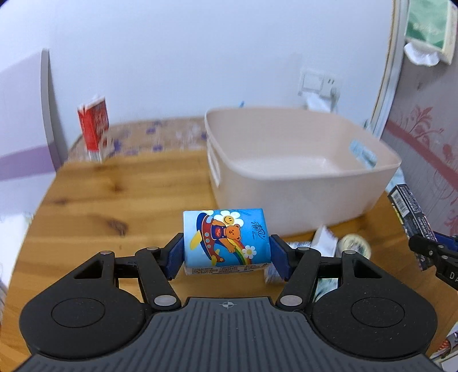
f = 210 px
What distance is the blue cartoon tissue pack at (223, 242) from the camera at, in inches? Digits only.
5.4
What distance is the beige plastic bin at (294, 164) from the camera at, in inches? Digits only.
16.8
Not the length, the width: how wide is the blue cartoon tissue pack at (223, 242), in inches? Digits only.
2.2
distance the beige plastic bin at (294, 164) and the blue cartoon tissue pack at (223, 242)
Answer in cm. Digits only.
33.2
